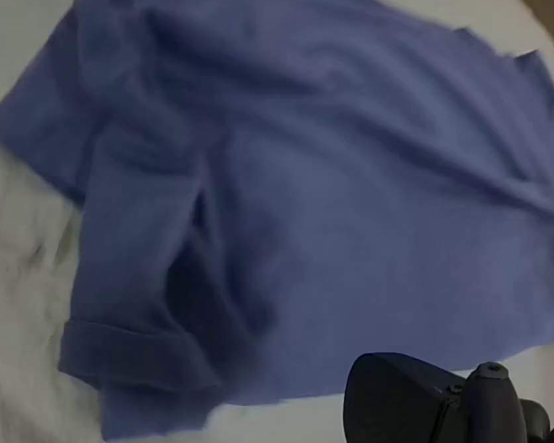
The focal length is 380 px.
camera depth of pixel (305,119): 21.3 cm.
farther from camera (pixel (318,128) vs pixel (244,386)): Pixel (318,128).
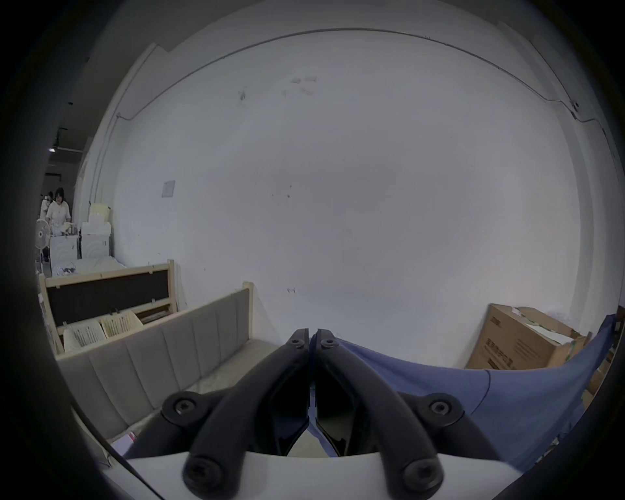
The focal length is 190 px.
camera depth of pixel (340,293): 99.7 cm.
